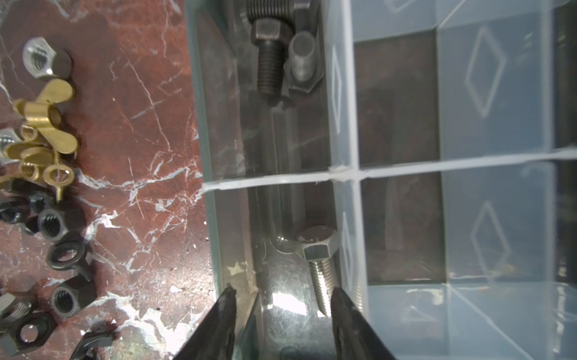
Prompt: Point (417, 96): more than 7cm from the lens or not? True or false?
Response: true

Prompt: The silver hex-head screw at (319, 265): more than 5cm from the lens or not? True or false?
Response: true

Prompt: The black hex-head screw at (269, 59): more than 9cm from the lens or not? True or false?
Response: true

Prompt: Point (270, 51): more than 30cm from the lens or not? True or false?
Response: false

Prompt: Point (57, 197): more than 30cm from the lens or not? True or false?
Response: false

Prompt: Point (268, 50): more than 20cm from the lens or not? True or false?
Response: false

